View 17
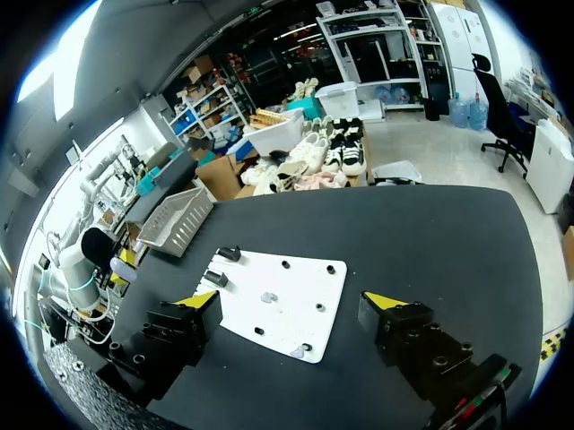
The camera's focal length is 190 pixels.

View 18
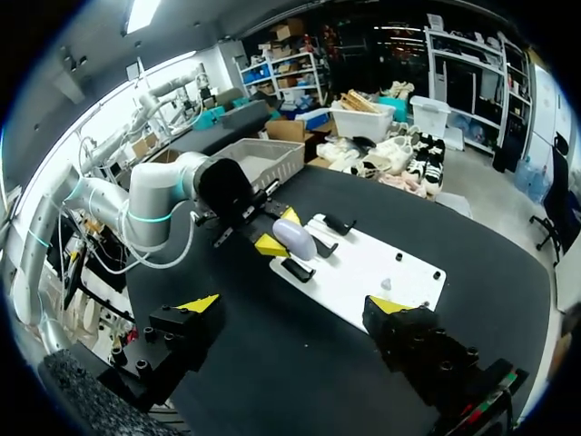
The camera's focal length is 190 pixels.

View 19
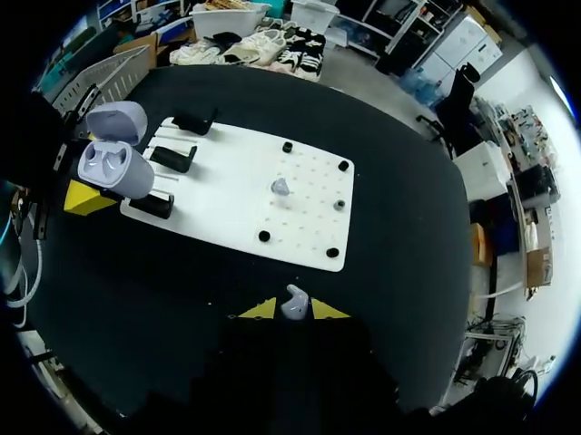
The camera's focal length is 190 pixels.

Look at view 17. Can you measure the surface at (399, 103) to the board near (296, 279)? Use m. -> Measured in 3D, the distance from the surface at (399, 103) to the board near (296, 279) is 3.06 m.
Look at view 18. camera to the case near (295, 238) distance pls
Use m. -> From the look of it, the case near (295, 238) is 0.19 m from the camera.
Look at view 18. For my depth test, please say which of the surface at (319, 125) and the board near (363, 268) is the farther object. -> Comparing how far the surface at (319, 125) and the board near (363, 268) are from the camera, the farther is the surface at (319, 125).
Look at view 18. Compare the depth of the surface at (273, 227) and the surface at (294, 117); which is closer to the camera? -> The surface at (273, 227) and the surface at (294, 117) differ in depth, and the closer of them is the surface at (273, 227).
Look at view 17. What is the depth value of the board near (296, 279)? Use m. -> From the lens, the board near (296, 279) is about 0.30 m away.
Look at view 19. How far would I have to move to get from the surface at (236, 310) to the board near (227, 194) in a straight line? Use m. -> The straight-line distance between the surface at (236, 310) and the board near (227, 194) is 0.13 m.
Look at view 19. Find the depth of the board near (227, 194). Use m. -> The range from the camera to the board near (227, 194) is 0.21 m.
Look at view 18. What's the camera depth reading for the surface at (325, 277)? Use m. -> The surface at (325, 277) is at a depth of 0.32 m.
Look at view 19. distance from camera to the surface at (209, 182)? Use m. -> From the lens, the surface at (209, 182) is about 0.21 m away.
